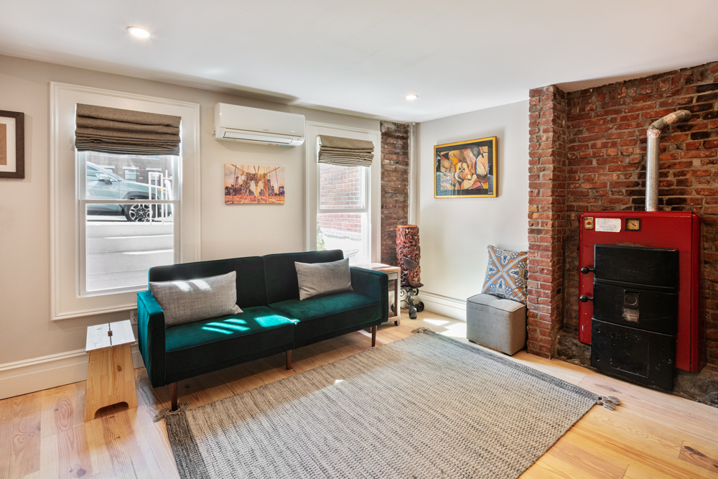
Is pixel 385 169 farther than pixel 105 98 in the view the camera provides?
Yes

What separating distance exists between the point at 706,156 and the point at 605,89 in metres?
0.96

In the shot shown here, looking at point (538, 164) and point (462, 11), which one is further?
point (538, 164)

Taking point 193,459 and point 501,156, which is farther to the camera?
point 501,156

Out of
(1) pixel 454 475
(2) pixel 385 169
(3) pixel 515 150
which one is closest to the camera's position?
(1) pixel 454 475

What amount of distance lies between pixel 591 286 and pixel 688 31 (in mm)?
1887

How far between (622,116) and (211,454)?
400 cm

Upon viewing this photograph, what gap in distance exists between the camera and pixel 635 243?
2896mm

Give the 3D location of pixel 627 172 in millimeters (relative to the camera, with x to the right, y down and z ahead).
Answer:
(2302, -573, 3191)

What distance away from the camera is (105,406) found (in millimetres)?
2475

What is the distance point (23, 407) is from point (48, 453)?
29.0 inches

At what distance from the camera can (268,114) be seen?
3.58 m

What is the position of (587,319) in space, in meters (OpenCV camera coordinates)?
(1.98, 0.69, 3.22)

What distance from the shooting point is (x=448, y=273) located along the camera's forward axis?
4680mm

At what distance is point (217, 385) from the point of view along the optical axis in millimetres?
2916

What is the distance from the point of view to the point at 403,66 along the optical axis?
2895 millimetres

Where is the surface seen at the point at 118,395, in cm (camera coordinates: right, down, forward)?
(-163, 105, 251)

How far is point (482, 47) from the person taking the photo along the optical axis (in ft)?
8.29

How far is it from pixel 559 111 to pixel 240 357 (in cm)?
347

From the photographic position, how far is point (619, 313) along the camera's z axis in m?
2.93

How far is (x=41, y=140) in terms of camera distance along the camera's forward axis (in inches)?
109

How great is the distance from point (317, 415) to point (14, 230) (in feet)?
8.41

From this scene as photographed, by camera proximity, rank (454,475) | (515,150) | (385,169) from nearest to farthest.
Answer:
(454,475) < (515,150) < (385,169)
